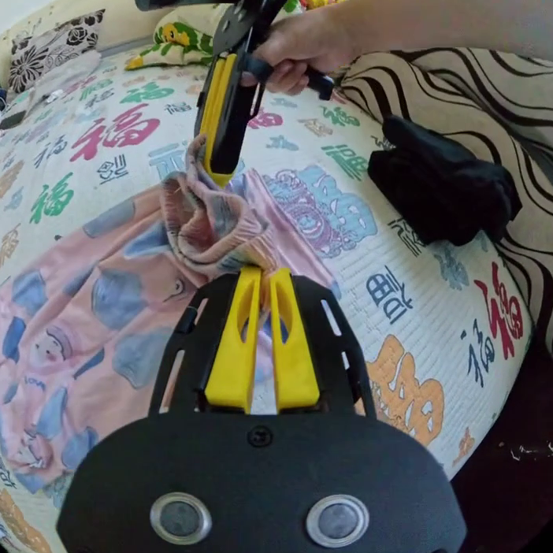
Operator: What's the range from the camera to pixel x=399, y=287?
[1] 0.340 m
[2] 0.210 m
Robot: 1
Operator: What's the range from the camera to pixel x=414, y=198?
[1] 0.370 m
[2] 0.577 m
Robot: 1
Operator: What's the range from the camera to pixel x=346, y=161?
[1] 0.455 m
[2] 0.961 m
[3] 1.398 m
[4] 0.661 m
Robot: 1
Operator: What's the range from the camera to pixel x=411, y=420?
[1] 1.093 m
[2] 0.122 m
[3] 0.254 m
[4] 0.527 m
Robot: 3
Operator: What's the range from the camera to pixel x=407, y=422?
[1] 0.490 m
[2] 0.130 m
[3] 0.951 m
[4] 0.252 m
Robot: 4
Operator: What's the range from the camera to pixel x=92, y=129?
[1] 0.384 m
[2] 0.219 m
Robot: 1
